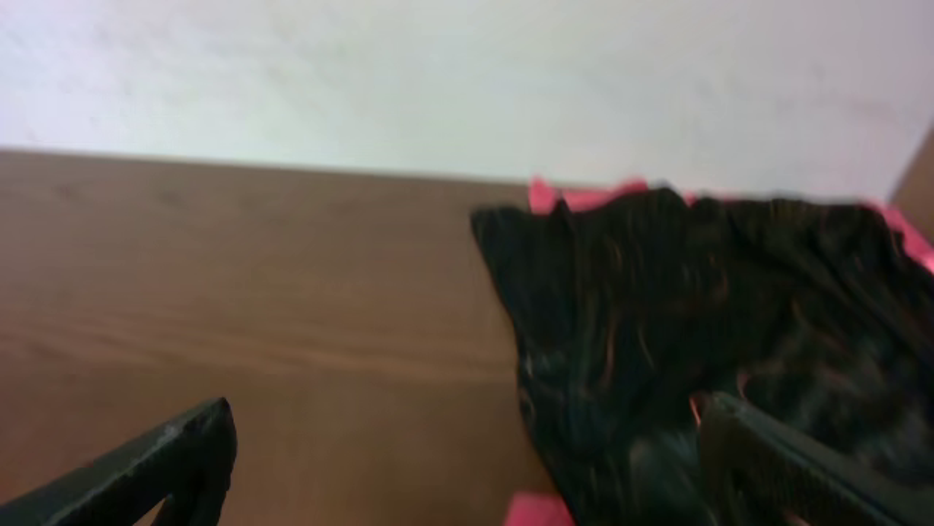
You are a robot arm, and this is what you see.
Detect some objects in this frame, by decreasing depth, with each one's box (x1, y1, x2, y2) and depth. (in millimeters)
pink cloth: [528, 177, 934, 272], 535 mm
dark green cloth: [471, 188, 934, 525], 378 mm

